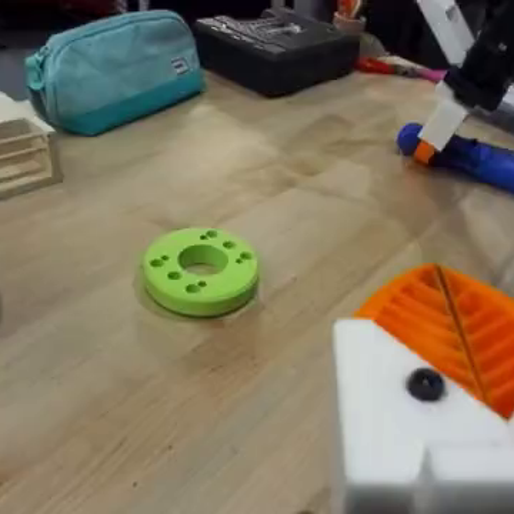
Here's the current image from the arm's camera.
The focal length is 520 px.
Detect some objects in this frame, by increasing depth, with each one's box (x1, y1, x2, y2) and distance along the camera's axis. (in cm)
- green plastic disc: [141, 228, 258, 317]; 41.2 cm
- teal pencil case: [26, 10, 204, 136]; 55.2 cm
- black plastic case: [194, 9, 358, 97]; 70.7 cm

